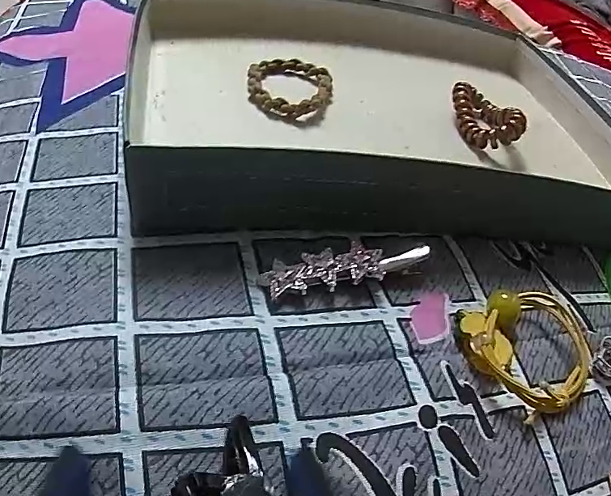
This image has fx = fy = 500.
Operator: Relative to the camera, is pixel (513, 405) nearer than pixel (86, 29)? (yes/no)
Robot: yes
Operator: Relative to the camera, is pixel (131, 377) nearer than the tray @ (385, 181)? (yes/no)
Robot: yes
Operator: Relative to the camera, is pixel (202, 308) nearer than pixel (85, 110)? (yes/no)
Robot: yes
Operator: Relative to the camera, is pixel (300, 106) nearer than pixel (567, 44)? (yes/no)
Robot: yes
